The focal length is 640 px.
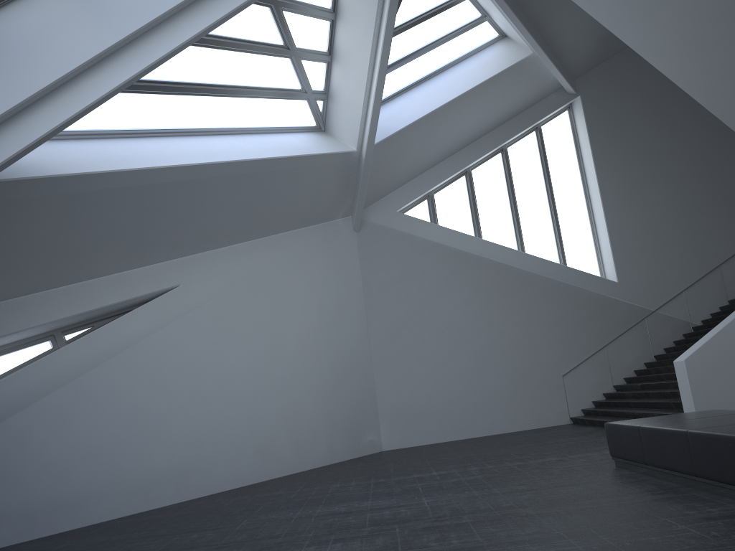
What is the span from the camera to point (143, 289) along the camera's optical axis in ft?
35.2

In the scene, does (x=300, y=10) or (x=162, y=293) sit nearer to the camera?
(x=162, y=293)

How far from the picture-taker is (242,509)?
866cm

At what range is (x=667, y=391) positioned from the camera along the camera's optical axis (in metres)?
13.4

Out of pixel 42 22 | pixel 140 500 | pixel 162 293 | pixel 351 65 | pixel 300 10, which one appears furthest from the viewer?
pixel 351 65

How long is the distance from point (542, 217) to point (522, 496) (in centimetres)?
1305

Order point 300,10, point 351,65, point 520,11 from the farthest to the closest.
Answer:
point 520,11 → point 351,65 → point 300,10

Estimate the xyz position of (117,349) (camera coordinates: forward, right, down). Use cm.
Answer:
(990, -389, 114)

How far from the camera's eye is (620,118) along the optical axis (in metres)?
19.7

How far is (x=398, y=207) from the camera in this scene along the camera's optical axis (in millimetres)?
17072

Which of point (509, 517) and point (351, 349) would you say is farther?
point (351, 349)

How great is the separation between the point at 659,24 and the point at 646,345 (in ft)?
33.0

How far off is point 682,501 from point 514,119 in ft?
47.9

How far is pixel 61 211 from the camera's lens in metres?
8.86

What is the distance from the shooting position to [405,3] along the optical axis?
14408 millimetres

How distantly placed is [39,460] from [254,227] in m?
6.12

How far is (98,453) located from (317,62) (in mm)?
8864

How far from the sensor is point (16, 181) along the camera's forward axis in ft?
26.4

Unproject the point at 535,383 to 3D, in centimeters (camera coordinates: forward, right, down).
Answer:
(1697, 447, 288)

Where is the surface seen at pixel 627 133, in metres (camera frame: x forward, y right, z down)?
(19.60, 8.01, -4.37)

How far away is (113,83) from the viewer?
7992mm

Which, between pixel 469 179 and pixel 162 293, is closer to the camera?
pixel 162 293

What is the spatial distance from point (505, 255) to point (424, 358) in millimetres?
3796
